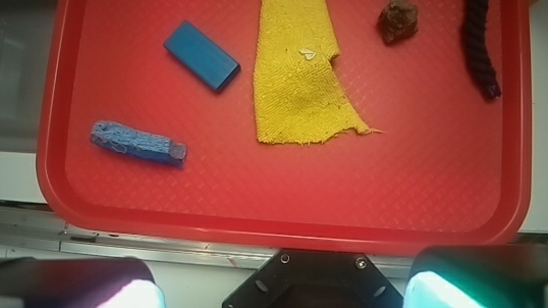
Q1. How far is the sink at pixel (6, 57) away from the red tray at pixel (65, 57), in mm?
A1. 72

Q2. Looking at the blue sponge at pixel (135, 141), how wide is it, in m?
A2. 0.022

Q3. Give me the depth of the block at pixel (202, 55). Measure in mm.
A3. 282

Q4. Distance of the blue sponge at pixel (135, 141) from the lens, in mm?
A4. 272

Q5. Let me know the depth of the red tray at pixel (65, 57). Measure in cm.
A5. 28.7

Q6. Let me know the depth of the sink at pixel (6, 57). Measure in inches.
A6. 11.8

